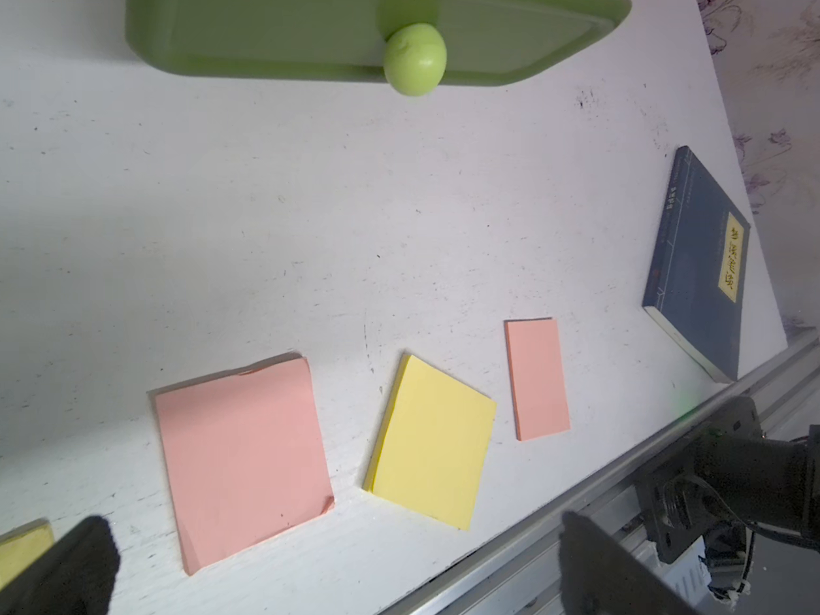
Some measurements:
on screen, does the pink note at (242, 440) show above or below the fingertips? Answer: above
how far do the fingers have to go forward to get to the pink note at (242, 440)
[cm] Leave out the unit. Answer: 9.8
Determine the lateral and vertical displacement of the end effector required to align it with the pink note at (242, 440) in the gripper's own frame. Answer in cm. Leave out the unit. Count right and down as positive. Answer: [-5.1, 7.0]
